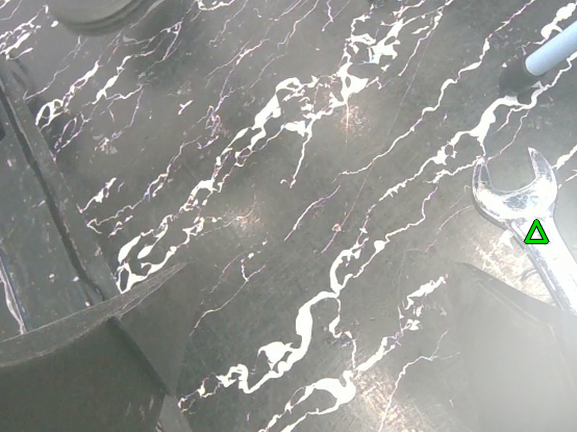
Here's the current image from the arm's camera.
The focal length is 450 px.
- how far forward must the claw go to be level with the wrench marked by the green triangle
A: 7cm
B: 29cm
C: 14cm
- A
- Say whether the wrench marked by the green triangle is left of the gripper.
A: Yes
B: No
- B
